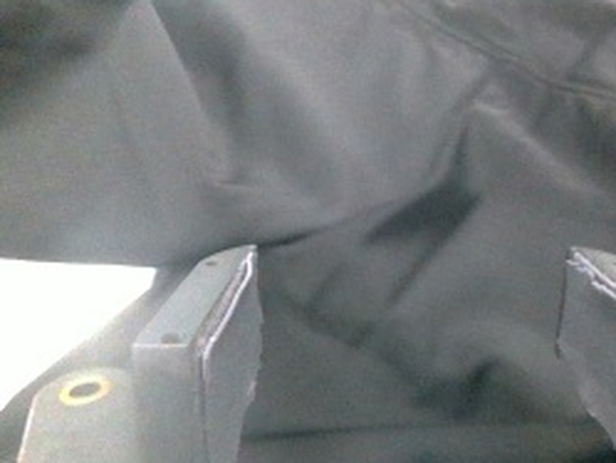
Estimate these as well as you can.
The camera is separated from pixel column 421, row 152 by 18.4 cm.
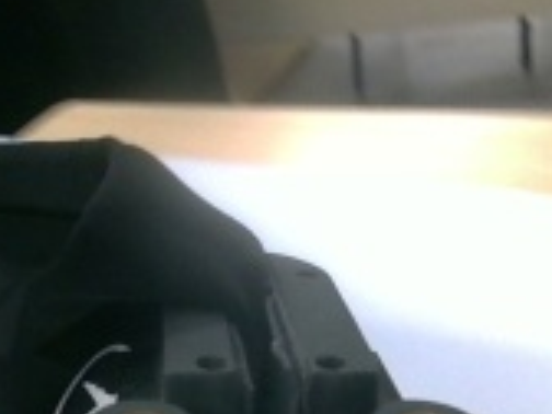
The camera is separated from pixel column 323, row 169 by 48.1 cm.
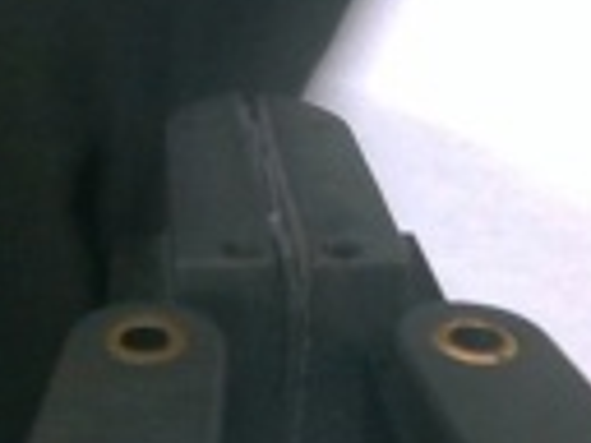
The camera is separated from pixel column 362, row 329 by 8.0 cm.
